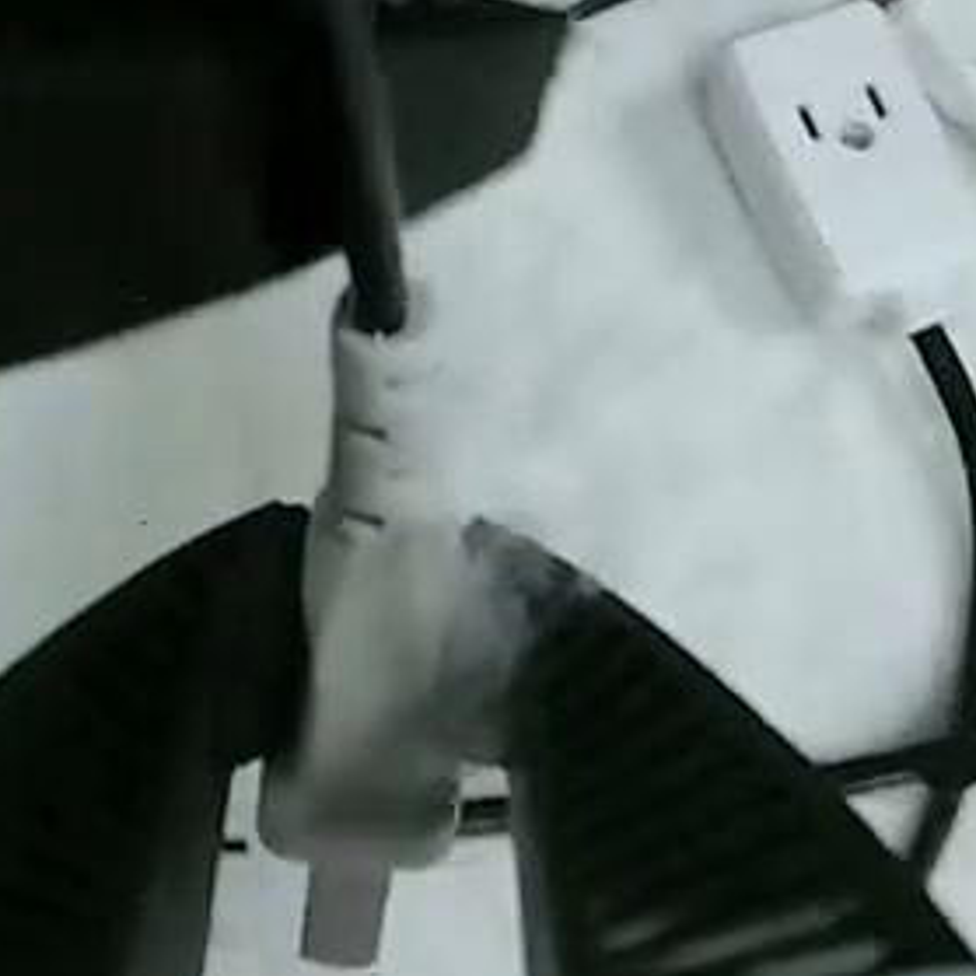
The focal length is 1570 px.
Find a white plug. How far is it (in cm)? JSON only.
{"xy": [820, 113], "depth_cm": 25.6}
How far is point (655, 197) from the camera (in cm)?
27.3
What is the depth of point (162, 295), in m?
0.091
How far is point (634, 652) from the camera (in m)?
0.119
